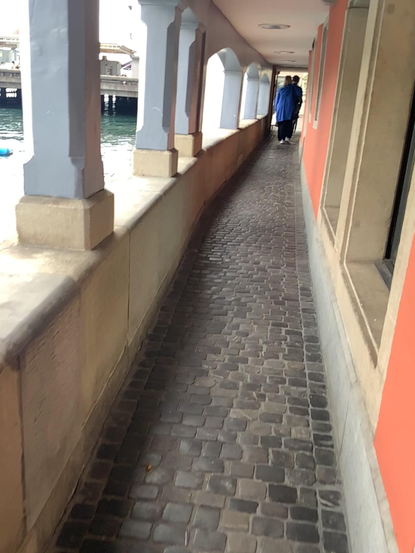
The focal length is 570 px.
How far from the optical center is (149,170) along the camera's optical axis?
385 cm

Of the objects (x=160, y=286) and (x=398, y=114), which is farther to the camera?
(x=160, y=286)

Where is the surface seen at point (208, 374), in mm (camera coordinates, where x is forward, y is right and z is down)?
(2780, 5, 481)

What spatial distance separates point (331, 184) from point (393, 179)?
58.5 inches

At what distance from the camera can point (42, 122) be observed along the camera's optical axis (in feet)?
6.58

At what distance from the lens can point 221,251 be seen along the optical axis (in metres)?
4.77

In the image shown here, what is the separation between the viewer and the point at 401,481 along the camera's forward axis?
1.28 metres

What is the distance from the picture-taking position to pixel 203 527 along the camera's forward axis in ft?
5.88

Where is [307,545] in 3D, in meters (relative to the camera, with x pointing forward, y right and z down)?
(1.75, 0.31, 0.84)

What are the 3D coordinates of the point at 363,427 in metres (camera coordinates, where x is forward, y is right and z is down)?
(1.74, 0.48, 0.47)

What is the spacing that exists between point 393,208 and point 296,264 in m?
1.92

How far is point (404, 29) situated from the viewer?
2.57 meters

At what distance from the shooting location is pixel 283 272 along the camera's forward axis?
4.28m

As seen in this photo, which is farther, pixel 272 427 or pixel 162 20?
pixel 162 20

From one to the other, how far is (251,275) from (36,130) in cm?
243

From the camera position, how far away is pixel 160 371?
278cm

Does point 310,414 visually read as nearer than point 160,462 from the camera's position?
No

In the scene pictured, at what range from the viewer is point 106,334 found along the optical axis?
7.83 ft

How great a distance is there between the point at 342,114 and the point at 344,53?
475 mm

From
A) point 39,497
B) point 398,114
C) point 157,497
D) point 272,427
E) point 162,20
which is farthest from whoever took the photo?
point 162,20

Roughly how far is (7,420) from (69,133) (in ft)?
3.55

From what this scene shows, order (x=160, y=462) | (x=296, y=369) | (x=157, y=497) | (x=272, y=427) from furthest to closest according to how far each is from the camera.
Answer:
(x=296, y=369) > (x=272, y=427) > (x=160, y=462) > (x=157, y=497)

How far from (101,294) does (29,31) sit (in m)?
0.96
